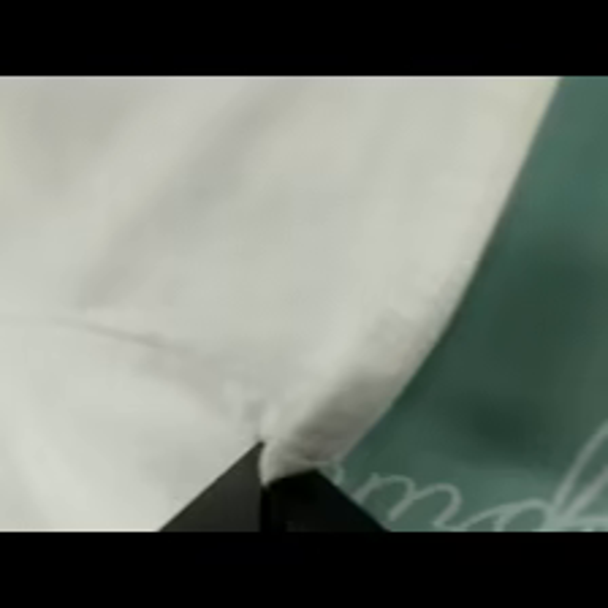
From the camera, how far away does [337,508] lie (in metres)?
0.14

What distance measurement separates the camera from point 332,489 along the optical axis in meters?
0.15
